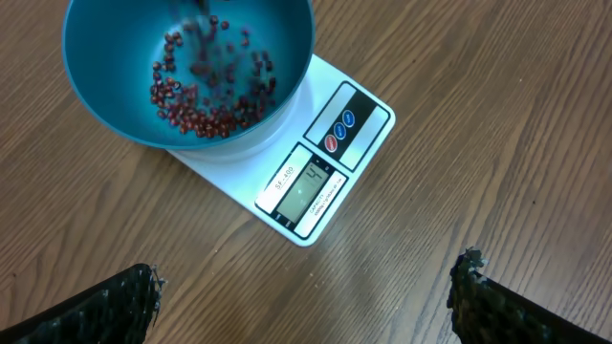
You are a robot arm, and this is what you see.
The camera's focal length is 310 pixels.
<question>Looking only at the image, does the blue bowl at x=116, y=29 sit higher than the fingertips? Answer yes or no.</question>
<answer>Yes.</answer>
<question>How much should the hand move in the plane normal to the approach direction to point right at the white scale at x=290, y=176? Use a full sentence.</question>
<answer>To center the white scale at x=290, y=176 on the tool axis, the gripper moves 0.014 metres to the left and 0.049 metres down.</answer>
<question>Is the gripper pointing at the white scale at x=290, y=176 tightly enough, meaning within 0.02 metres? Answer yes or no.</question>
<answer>no</answer>
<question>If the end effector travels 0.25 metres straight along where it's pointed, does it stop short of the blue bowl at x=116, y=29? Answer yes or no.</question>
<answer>no</answer>
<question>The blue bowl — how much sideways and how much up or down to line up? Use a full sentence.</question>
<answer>Getting the TCP in line with the blue bowl takes 0.147 metres to the left and 0.068 metres up.</answer>
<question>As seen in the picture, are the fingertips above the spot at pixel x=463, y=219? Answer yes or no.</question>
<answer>No.</answer>
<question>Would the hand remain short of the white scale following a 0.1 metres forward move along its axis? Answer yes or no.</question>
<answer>yes</answer>
